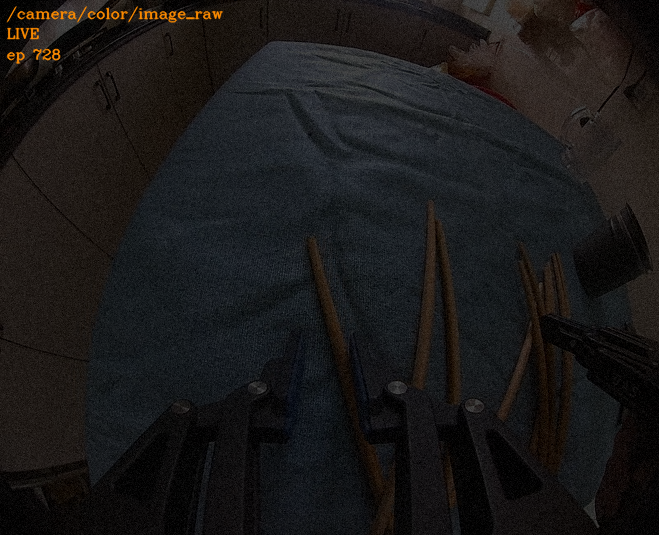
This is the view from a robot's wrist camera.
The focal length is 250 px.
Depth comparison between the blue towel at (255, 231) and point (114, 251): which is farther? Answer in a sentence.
Ranking the blue towel at (255, 231) and point (114, 251) by depth, the farther comes out as point (114, 251).
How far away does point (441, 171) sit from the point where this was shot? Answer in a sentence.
The distance from the camera to point (441, 171) is 19.5 cm.
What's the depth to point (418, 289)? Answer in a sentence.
The picture puts point (418, 289) at a depth of 14.8 cm.
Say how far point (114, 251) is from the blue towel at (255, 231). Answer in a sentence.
From point (114, 251) to the blue towel at (255, 231) it is 94.4 cm.
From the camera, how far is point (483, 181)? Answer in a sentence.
The depth of point (483, 181) is 20.2 cm.
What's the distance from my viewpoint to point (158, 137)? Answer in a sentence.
Seen from the camera, point (158, 137) lies at a depth of 80.7 cm.
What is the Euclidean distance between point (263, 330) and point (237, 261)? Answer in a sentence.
The distance from point (263, 330) to point (237, 261) is 4.3 cm.
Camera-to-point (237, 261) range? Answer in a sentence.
Relative to the camera, point (237, 261) sits at a depth of 13.9 cm.
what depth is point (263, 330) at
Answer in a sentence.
Along the camera's viewing axis, point (263, 330) is 12.8 cm out.
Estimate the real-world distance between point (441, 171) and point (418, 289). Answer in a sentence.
Taking depth into account, point (441, 171) and point (418, 289) are 12.0 cm apart.
